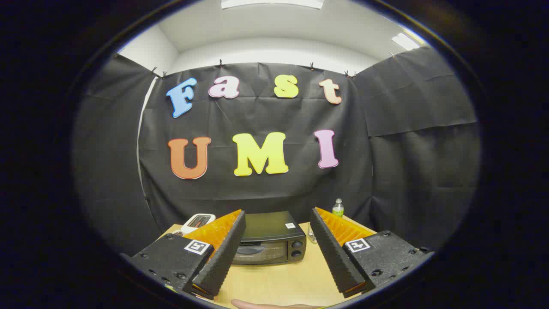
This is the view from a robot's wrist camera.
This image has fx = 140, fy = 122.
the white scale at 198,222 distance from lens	21.4 inches
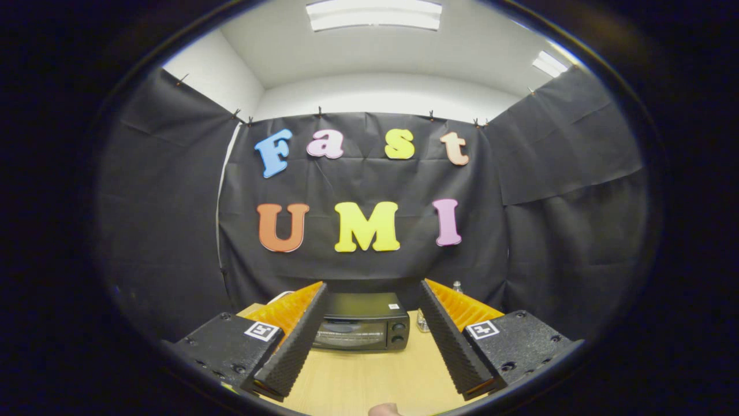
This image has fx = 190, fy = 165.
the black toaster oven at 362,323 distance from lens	19.4 inches
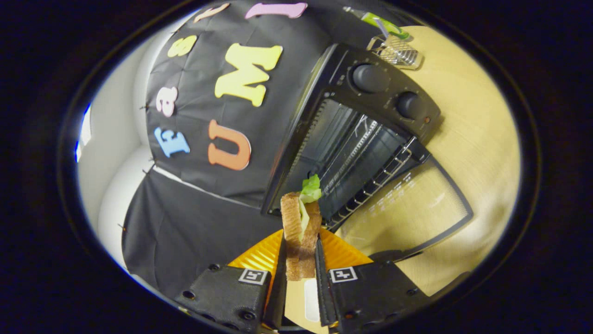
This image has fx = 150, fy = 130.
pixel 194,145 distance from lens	35.0 inches
